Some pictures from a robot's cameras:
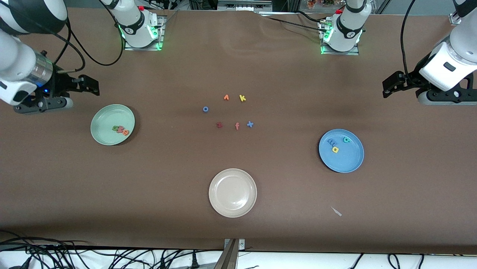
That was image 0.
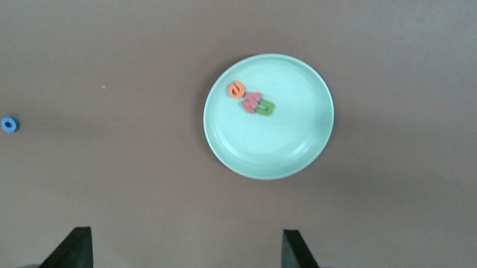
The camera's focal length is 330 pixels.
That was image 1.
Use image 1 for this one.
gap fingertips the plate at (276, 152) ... 384 mm.
